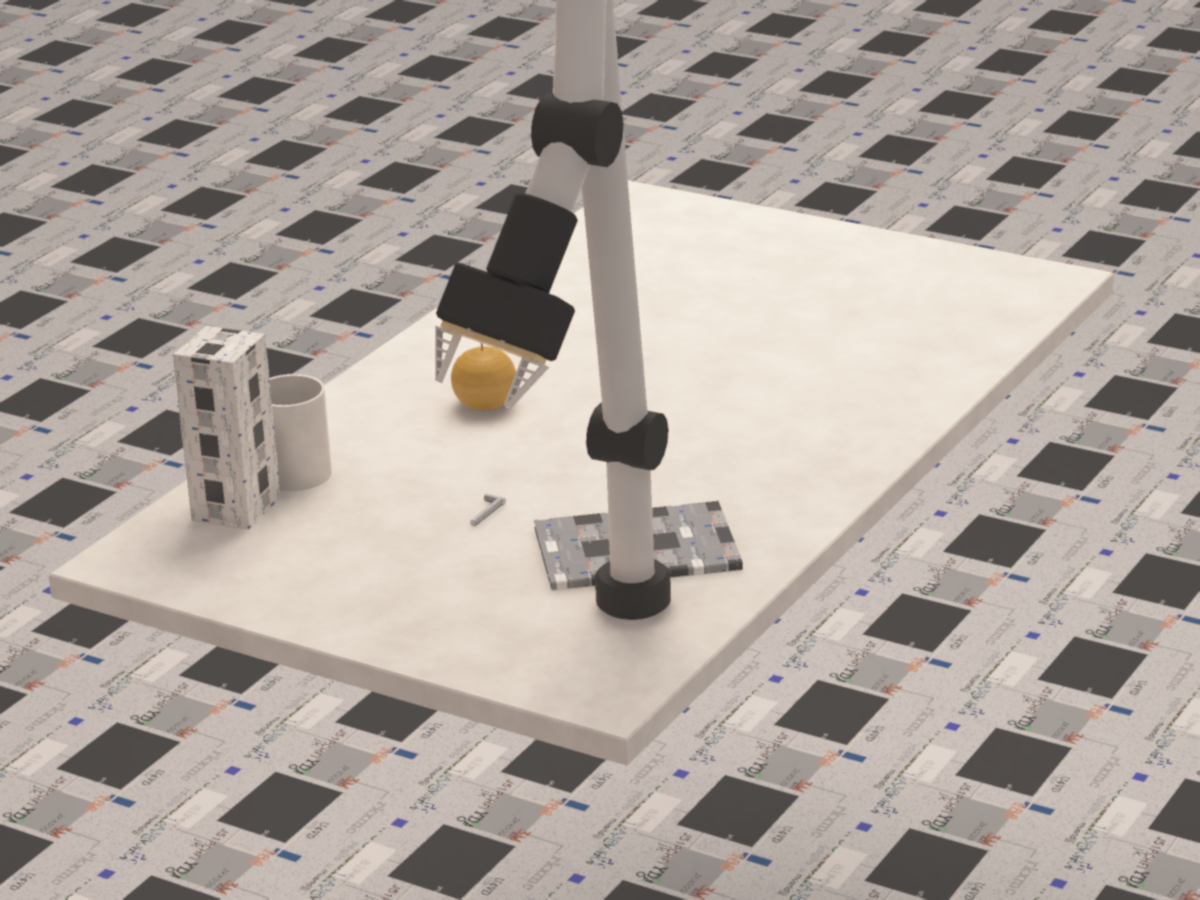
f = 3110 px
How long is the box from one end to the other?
0.7 feet
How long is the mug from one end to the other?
0.4 feet
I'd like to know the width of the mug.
0.2 feet
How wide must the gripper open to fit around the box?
0.3 feet
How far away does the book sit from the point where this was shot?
10.4 feet
